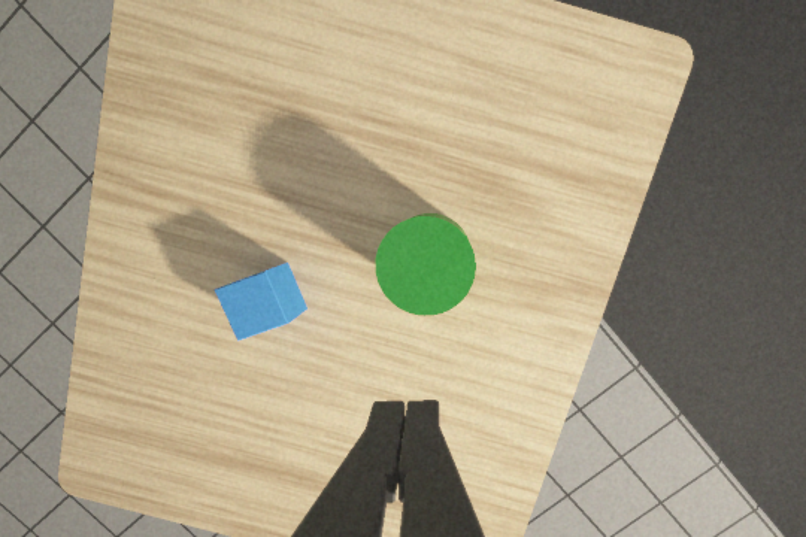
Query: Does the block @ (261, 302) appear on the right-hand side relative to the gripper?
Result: No.
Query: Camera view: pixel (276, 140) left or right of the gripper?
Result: It's left for pixel (276, 140).
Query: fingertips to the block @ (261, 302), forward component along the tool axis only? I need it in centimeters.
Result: The block @ (261, 302): 13.0 cm.
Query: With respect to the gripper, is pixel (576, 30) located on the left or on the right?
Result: Right, judging by the image.
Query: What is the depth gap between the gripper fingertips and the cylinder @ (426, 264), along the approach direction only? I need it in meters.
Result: Roughly 0.104 m.
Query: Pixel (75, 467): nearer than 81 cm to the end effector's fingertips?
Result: Yes.
